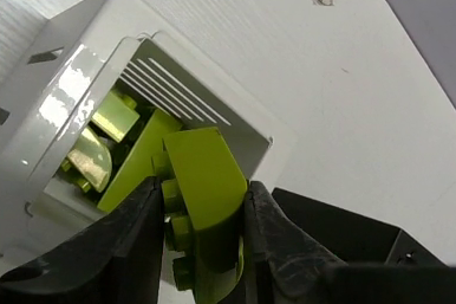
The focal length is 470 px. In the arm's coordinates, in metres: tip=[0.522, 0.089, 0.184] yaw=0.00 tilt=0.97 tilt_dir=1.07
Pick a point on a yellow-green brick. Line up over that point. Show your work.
Yellow-green brick: at (207, 205)
Where the gripper would land: (204, 190)
Error right in the picture ≈ -0.007 m
Error up in the picture ≈ -0.001 m
Picture right, in the arm's axes = (cos(yaw), sin(yaw)) = (cos(0.00), sin(0.00)) = (1.000, 0.000)
Picture up, in the arm's axes = (-sin(yaw), cos(yaw)) = (0.000, 1.000)
Move = error right × picture right + error up × picture up = -0.007 × (1.000, 0.000) + (-0.001) × (0.000, 1.000) = (-0.007, -0.001) m
Goal = tip + move = (0.522, 0.089) + (-0.007, -0.001) = (0.515, 0.088) m
Length of the move = √((-0.007)² + (-0.001)²) = 0.007 m
Lined up to begin with (within 0.02 m)? 0.007 < 0.02, so yes
